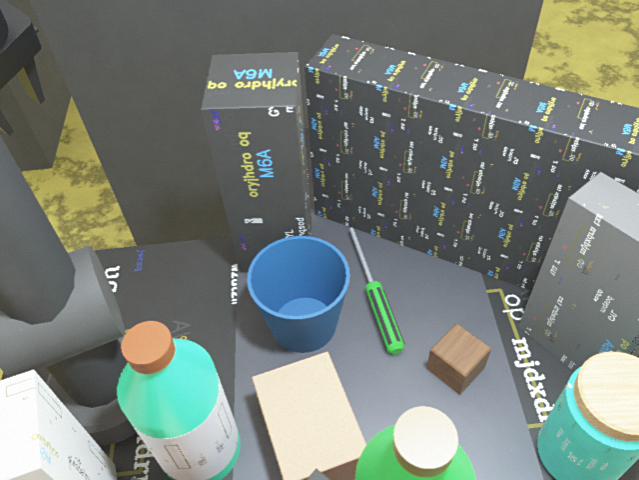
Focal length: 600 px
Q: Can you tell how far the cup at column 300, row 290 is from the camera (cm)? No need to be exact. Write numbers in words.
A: fifty-eight centimetres
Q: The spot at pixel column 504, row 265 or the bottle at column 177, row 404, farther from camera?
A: the spot at pixel column 504, row 265
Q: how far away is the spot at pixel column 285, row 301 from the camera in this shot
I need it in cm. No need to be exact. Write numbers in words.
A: fifty-eight centimetres
